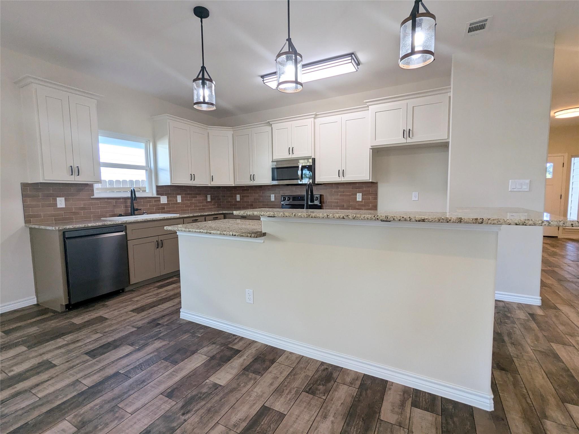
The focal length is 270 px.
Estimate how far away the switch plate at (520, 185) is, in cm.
281.7
